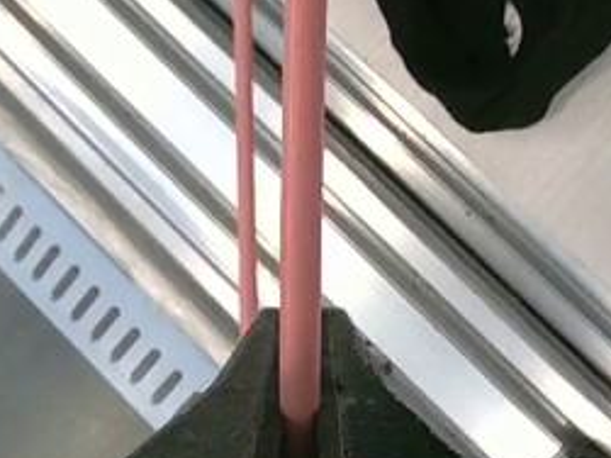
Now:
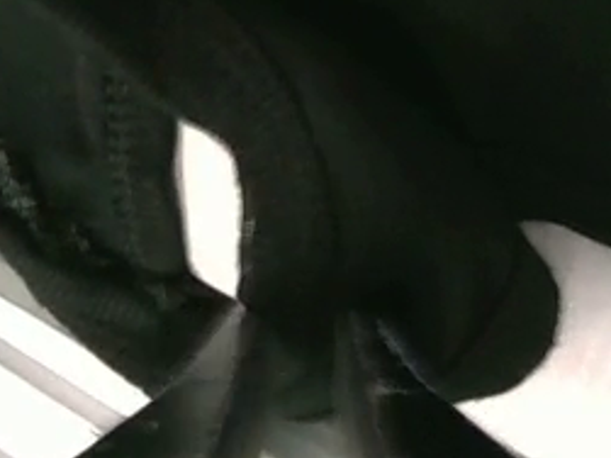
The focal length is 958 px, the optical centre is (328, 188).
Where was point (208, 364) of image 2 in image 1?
on the gripper
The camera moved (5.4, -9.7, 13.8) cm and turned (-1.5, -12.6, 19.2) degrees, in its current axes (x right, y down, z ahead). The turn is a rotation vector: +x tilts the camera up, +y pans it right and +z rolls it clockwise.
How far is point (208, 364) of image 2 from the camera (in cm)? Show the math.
Same point in image 1: it moves with the camera, so can't triangulate
Depth: about 11.4 cm
